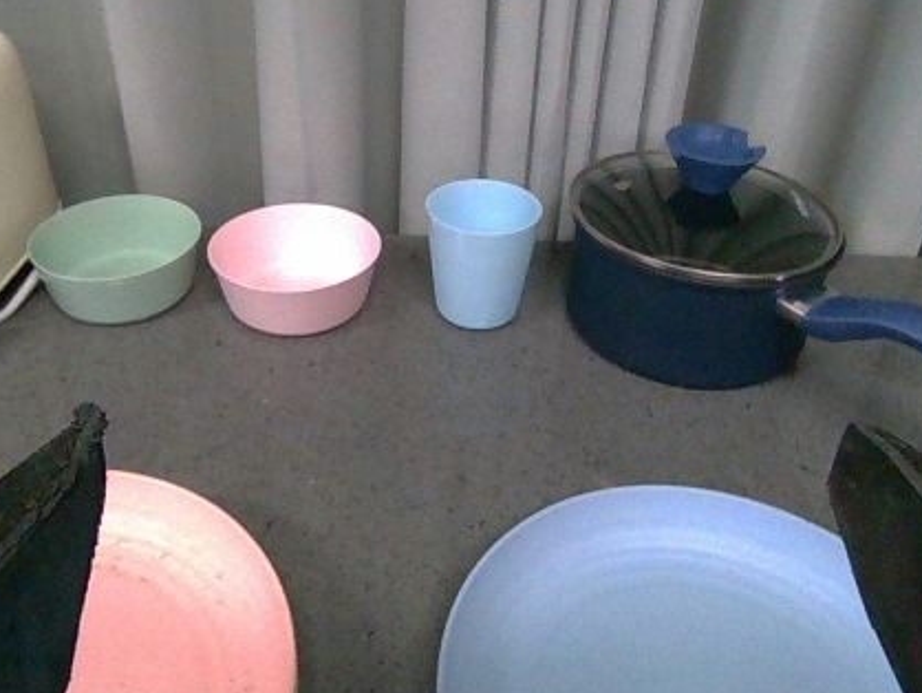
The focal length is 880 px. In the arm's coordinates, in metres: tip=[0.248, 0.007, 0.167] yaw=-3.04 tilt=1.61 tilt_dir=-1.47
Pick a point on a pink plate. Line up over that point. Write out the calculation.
Pink plate: at (179, 614)
Spot straight below the gripper: below the image
Gap right in the image ≈ -0.108 m
Gap up in the image ≈ 0.187 m
Image right, in the arm's axes = (cos(yaw), sin(yaw)) = (cos(-3.04), sin(-3.04)) = (-0.995, -0.101)
Image up, in the arm's axes = (-sin(yaw), cos(yaw)) = (0.101, -0.995)
Move = gap right * image right + gap up * image up = -0.108 * (-0.995, -0.101) + 0.187 * (0.101, -0.995) = (0.126, -0.175) m
New position = tip + move = (0.248, 0.007) + (0.126, -0.175) = (0.374, -0.168) m
Length of the move = sqrt(0.126^2 + (-0.175)^2) = 0.216 m
Lined up before the move (within 0.02 m)? 0.216 >= 0.02, so no
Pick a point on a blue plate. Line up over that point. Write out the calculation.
Blue plate: at (676, 638)
Spot straight below the gripper: below the image
Gap right in the image ≈ 0.110 m
Gap up in the image ≈ 0.184 m
Image right, in the arm's axes = (cos(yaw), sin(yaw)) = (cos(-3.04), sin(-3.04)) = (-0.995, -0.101)
Image up, in the arm's axes = (-sin(yaw), cos(yaw)) = (0.101, -0.995)
Move = gap right * image right + gap up * image up = 0.110 * (-0.995, -0.101) + 0.184 * (0.101, -0.995) = (-0.091, -0.194) m
New position = tip + move = (0.248, 0.007) + (-0.091, -0.194) = (0.157, -0.187) m
Length of the move = sqrt((-0.091)^2 + (-0.194)^2) = 0.214 m
Lined up before the move (within 0.02 m)? 0.214 >= 0.02, so no
